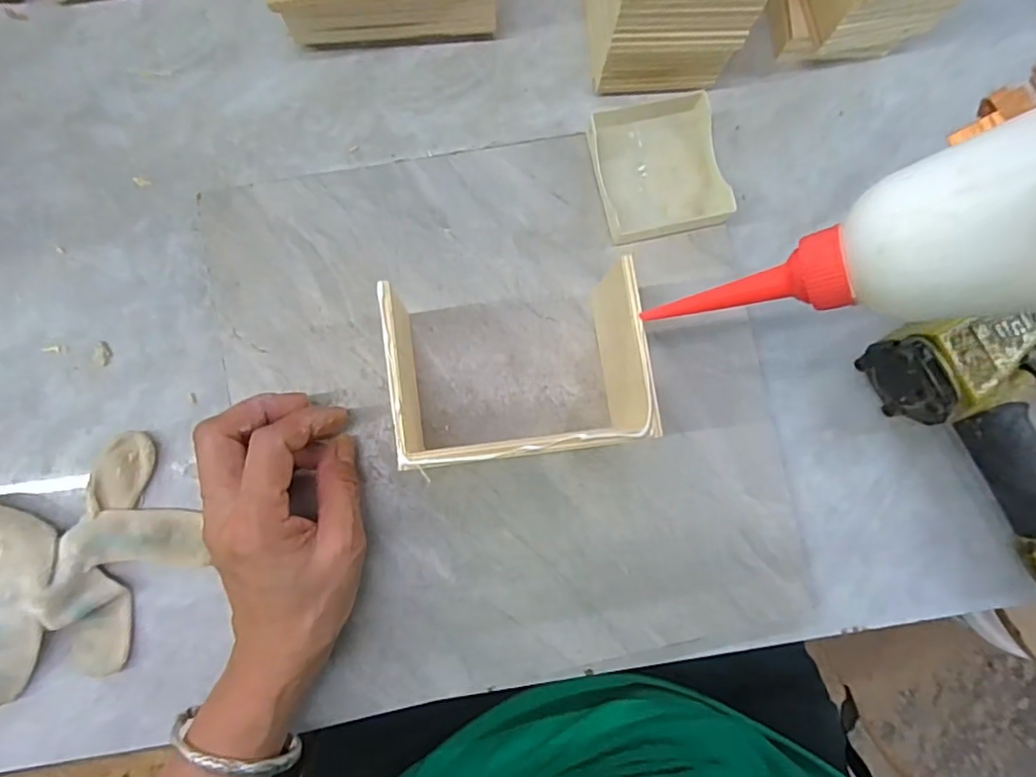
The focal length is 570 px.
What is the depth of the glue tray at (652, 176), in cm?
33.5
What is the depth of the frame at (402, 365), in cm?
28.8
